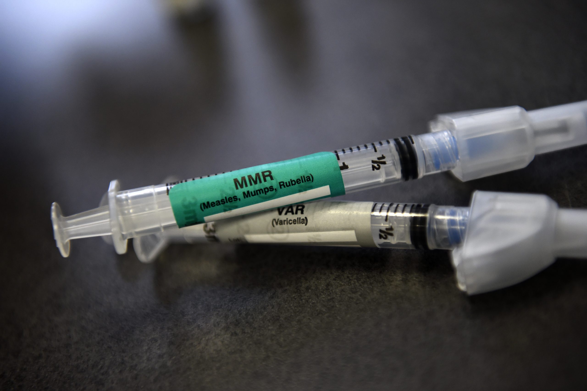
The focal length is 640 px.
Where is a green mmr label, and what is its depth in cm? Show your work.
Location: (256, 189)
Endpoints: (171, 206), (339, 171)
Apparent span = √((339 - 171)² + (206 - 171)²) = 172 px
Physical span ≈ 3.7 cm
Distance from the camera = focal length · physical span / apparent span = 640 · 3.7 / 172 = 13.8 cm
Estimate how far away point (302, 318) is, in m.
0.132
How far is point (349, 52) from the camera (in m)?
0.187
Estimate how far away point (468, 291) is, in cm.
12.4
